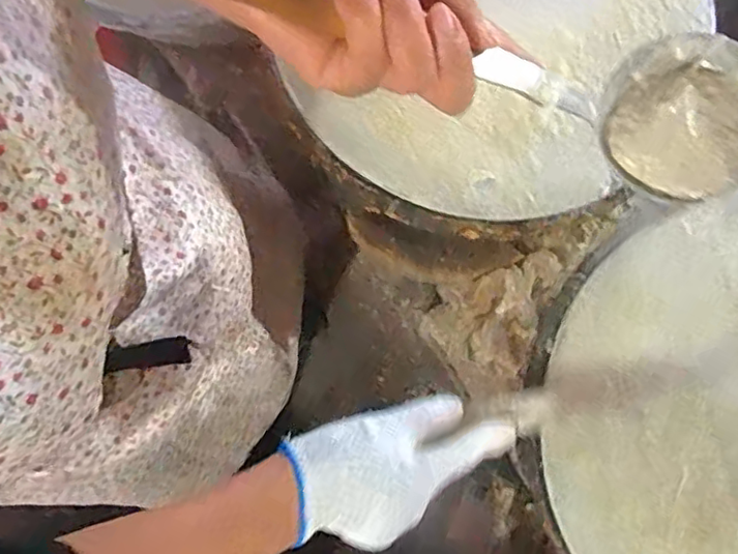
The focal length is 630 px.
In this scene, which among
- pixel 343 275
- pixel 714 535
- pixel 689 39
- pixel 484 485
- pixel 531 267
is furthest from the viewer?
pixel 343 275

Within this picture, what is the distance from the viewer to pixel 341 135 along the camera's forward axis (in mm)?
539

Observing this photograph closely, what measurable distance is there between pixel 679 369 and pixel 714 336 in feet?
0.14

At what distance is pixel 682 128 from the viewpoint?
0.34m

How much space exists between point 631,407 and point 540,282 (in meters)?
0.40

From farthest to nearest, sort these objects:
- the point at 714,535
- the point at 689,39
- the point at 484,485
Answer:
the point at 484,485
the point at 714,535
the point at 689,39

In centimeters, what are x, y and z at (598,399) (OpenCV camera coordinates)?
(18.4, 9.6, 48.7)

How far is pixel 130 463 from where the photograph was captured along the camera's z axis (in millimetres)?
710

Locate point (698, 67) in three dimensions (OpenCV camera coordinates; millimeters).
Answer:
(190, -120, 348)

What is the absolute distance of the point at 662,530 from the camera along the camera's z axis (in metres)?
0.48

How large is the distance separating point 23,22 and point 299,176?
3.951ft

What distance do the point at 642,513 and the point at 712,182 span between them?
27.9cm

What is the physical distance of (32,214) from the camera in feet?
0.89

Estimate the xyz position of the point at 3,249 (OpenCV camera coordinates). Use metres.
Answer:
(-0.142, -0.011, 0.263)

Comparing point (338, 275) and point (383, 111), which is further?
point (338, 275)

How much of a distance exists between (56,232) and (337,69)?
13.9 cm

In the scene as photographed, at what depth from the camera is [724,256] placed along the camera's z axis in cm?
50.9

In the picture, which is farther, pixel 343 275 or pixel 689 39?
pixel 343 275

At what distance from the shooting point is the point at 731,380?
48.2 cm

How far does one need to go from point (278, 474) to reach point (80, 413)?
0.16 m

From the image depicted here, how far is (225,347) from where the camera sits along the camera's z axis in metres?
0.56

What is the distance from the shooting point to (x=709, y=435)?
1.554 feet

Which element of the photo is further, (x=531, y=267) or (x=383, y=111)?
(x=531, y=267)
